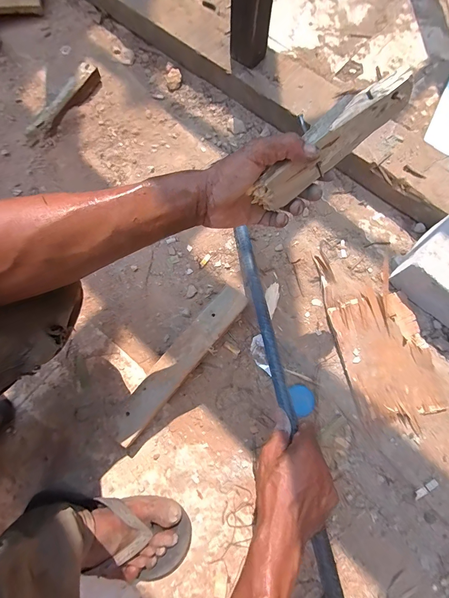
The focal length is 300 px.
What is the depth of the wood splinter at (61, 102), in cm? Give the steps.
Endpoints: (96, 66), (30, 145)
True size ≈ 23.8 cm
Size in pixels = sqrt((96 - 30)^2 + (145 - 66)^2) = 103 px
Distance from the camera = focal length * true size / size in pixels = 300 * 23.8 / 103 = 69.3 cm
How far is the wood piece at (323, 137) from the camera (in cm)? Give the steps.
Endpoints: (252, 203), (412, 71)
True size ≈ 21.3 cm
Size in pixels = sqrt((412 - 252)^2 + (203 - 71)^2) = 207 px
Distance from the camera = focal length * true size / size in pixels = 300 * 21.3 / 207 = 30.9 cm
